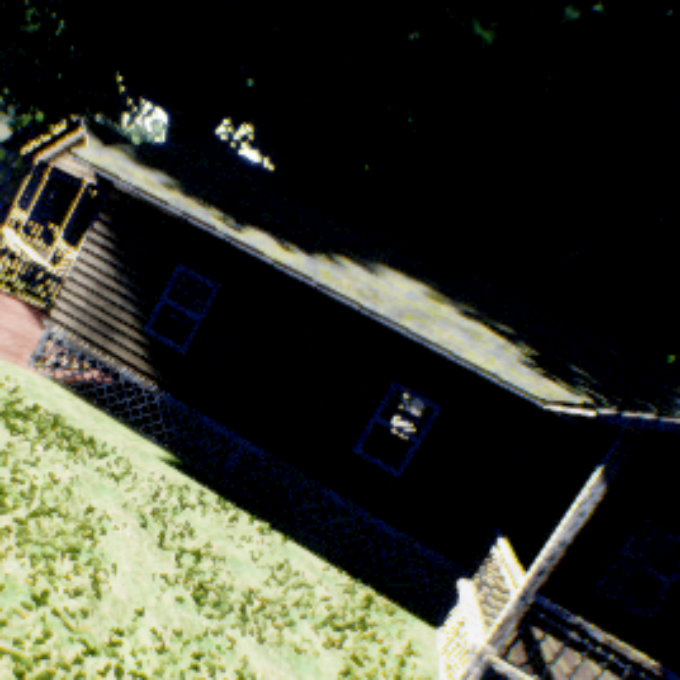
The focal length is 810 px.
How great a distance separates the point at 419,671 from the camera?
12.3 m

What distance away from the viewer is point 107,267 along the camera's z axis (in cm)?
1699

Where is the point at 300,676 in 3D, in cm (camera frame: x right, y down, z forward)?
(-49, 410, 955)

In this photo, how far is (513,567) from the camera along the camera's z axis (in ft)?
40.5

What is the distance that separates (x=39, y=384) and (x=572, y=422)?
10147 millimetres

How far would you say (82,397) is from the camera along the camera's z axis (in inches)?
667

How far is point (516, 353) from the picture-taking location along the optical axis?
1654 centimetres

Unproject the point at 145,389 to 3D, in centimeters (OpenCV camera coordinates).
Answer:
(-417, 110, 1681)

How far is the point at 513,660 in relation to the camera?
11.7 m

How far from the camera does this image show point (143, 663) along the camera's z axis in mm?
7606

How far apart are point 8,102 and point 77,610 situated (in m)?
57.0

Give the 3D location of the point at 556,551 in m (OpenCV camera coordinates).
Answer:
(2.68, 2.80, 11.00)

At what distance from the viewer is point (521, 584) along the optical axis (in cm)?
1109

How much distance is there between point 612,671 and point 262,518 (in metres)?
6.64

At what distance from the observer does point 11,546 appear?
8.20 metres

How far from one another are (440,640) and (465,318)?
639cm

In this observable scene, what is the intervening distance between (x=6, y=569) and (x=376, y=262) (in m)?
11.9
